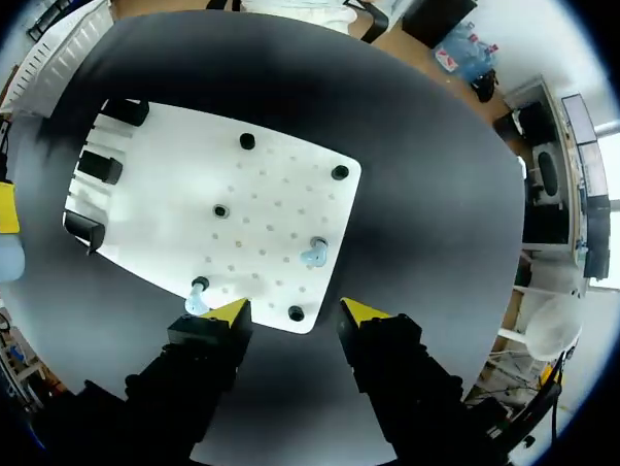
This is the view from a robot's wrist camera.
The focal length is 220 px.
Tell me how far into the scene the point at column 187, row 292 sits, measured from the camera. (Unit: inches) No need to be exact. Measured from the camera, the point at column 187, row 292 is 6 inches away.
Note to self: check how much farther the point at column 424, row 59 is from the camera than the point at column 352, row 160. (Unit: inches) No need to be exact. In this image, the point at column 424, row 59 is behind the point at column 352, row 160 by roughly 36 inches.
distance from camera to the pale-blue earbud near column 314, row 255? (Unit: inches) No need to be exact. The camera sees the pale-blue earbud near column 314, row 255 at a depth of 7 inches.
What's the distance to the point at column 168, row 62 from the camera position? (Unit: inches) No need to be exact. The distance from the camera to the point at column 168, row 62 is 6 inches.
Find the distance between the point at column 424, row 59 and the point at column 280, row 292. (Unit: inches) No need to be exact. The 3D distance between the point at column 424, row 59 and the point at column 280, row 292 comes to 75 inches.
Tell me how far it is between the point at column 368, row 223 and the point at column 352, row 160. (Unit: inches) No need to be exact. Going straight from the point at column 368, row 223 to the point at column 352, row 160 covers 2 inches.
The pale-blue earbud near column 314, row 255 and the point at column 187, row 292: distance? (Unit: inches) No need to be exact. The actual distance between the pale-blue earbud near column 314, row 255 and the point at column 187, row 292 is close to 4 inches.
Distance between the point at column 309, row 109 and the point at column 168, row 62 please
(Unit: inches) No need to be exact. The point at column 309, row 109 and the point at column 168, row 62 are 7 inches apart.
